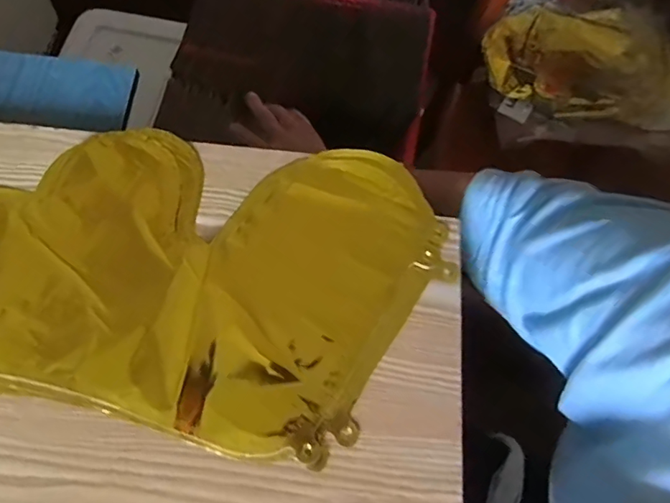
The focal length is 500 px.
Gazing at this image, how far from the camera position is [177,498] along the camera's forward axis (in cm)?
30.1

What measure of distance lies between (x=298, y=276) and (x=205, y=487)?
0.15 m

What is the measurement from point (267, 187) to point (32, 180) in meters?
0.18

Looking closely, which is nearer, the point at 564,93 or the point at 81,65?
the point at 81,65

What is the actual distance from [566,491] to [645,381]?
103 millimetres

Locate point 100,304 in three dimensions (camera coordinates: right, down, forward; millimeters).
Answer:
(-162, 37, 328)

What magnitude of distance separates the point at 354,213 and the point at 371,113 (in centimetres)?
57.2

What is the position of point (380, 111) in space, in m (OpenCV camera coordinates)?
(0.076, -0.245, 0.892)

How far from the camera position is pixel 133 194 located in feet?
1.17

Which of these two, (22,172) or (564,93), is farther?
(564,93)

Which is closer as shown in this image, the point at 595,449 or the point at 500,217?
the point at 595,449

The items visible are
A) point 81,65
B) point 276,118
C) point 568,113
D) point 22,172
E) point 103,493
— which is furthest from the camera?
point 568,113

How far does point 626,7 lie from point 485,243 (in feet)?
1.92

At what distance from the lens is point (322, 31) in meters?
0.81

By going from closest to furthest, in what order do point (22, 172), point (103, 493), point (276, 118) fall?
point (103, 493), point (22, 172), point (276, 118)

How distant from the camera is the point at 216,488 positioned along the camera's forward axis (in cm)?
30.6

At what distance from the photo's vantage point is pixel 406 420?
1.094 ft

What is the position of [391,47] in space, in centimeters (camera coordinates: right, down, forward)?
(8.7, -32.5, 81.5)

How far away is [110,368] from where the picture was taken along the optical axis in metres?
0.31

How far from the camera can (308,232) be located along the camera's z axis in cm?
36.0

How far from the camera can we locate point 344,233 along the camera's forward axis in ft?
1.19

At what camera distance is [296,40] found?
829 mm

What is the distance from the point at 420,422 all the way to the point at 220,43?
724mm
